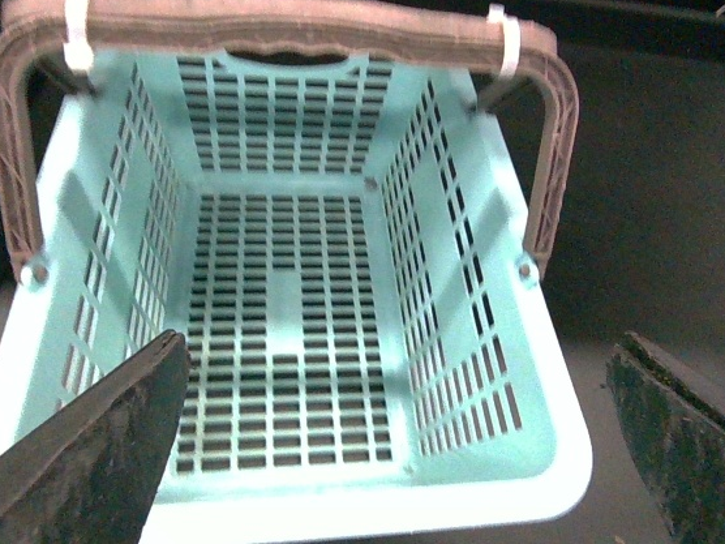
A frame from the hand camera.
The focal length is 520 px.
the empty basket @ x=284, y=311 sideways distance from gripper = 6.6cm left
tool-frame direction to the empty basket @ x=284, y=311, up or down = down
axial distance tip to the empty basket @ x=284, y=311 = 30.3cm
